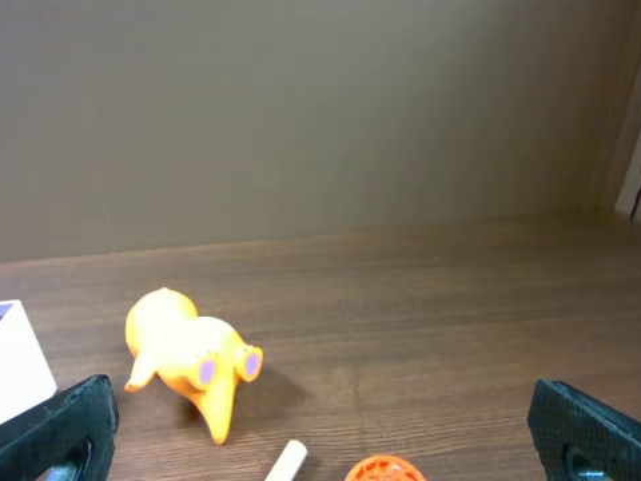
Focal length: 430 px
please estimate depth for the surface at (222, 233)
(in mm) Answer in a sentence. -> The range from the camera to the surface at (222, 233) is 634 millimeters.
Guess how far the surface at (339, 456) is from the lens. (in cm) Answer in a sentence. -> In camera coordinates, the surface at (339, 456) has a depth of 30.5 centimeters.
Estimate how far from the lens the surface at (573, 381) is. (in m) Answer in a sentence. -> The camera is separated from the surface at (573, 381) by 0.356 meters.
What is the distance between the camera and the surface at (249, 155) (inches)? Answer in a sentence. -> The distance from the camera to the surface at (249, 155) is 23.2 inches.
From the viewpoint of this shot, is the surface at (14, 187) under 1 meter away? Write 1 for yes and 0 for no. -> 1
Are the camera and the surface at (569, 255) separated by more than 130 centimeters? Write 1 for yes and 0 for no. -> 0
